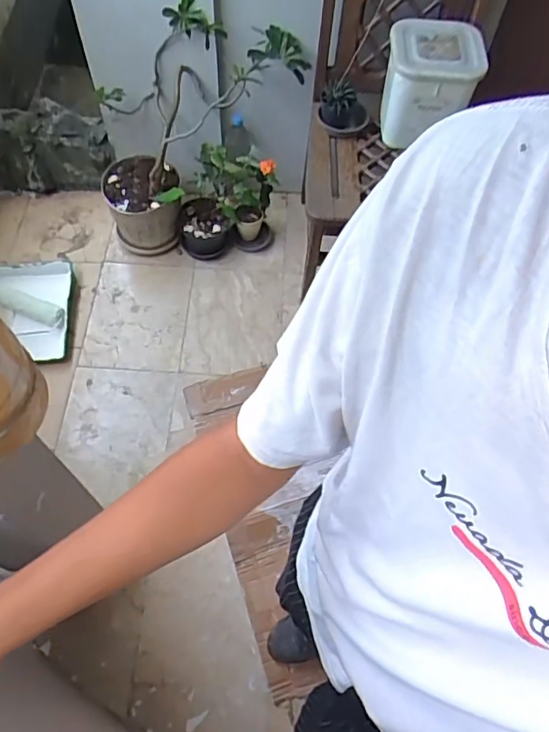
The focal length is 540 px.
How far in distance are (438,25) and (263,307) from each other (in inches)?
34.86

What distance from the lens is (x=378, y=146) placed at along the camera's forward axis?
4.748ft

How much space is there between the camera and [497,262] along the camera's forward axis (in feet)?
0.74

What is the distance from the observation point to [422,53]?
124.4 centimetres

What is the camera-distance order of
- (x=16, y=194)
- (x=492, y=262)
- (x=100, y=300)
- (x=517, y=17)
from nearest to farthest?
(x=492, y=262) → (x=517, y=17) → (x=100, y=300) → (x=16, y=194)

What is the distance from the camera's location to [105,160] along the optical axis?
1.91 meters

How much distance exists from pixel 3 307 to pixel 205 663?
1.19 meters

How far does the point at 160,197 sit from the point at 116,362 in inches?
20.27

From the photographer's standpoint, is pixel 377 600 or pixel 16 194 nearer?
pixel 377 600

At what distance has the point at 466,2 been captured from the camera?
50.11 inches

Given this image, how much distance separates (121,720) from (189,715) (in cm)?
15.7

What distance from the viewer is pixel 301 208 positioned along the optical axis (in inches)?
75.17

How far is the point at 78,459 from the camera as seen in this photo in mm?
1494

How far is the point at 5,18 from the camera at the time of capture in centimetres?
219.2

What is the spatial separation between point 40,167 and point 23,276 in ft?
1.52

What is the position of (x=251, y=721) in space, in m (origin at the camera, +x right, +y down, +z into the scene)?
(-0.052, 0.795, 1.217)

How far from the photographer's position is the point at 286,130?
1737mm

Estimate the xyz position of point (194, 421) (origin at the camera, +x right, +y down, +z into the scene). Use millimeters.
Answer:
(-230, 160, 1567)

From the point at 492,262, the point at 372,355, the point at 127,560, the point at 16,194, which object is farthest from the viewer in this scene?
the point at 16,194

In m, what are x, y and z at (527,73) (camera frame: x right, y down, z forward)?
(0.592, -0.684, 1.272)

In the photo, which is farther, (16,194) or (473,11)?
(16,194)

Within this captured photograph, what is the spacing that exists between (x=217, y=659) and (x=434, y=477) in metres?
1.19

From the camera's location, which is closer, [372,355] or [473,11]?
[372,355]
